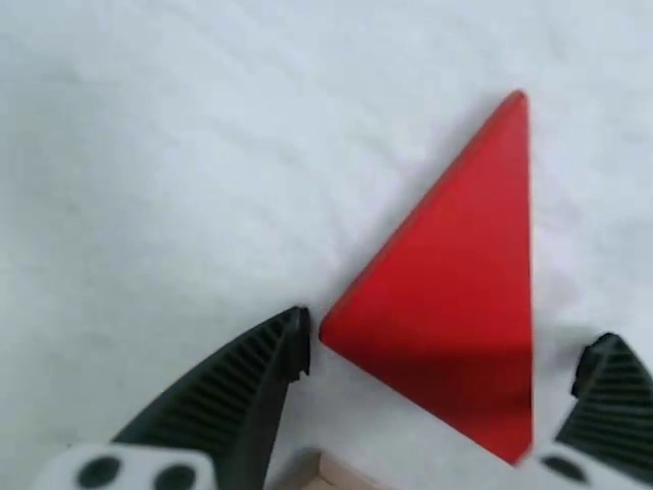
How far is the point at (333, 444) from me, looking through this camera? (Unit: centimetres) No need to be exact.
Depth: 13 centimetres.
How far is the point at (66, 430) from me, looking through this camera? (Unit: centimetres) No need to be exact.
Depth: 14 centimetres.
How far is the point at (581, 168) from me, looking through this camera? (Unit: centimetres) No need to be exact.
Depth: 10 centimetres.
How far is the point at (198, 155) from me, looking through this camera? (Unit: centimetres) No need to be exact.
Depth: 11 centimetres.
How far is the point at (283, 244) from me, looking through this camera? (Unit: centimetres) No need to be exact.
Depth: 11 centimetres.
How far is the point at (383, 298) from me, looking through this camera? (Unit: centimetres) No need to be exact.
Depth: 11 centimetres.
